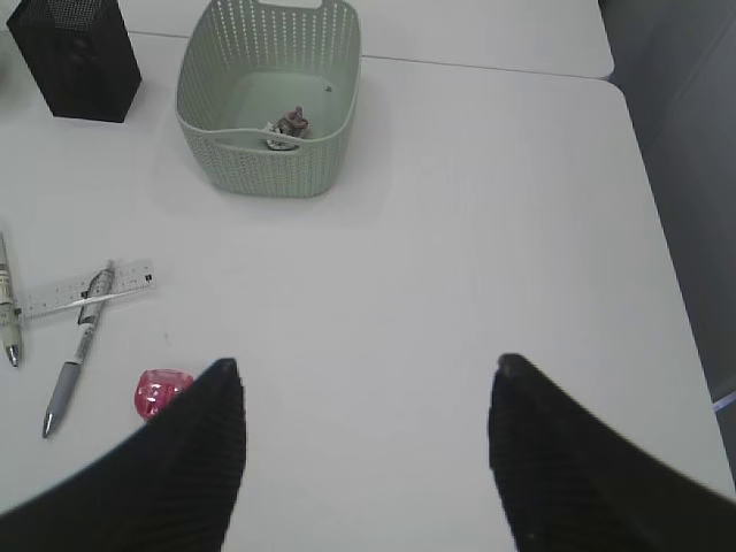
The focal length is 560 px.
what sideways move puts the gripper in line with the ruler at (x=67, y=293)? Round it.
24 centimeters left

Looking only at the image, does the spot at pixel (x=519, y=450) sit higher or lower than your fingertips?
lower

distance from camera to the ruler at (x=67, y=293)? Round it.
roughly 47 centimeters

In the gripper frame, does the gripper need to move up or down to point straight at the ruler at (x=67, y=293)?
down

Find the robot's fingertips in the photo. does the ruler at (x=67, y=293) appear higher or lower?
higher

